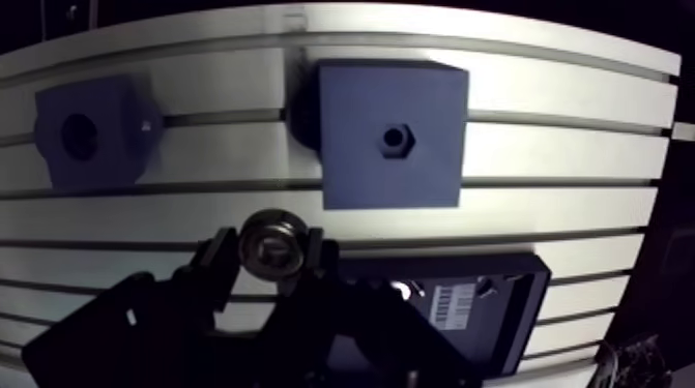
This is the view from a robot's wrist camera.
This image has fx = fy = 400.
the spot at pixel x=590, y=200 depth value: 12 inches.
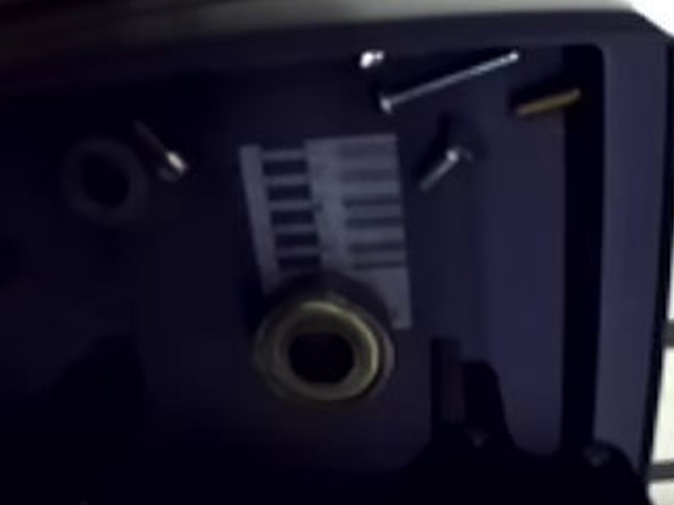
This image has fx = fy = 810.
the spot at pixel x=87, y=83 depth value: 6 inches.
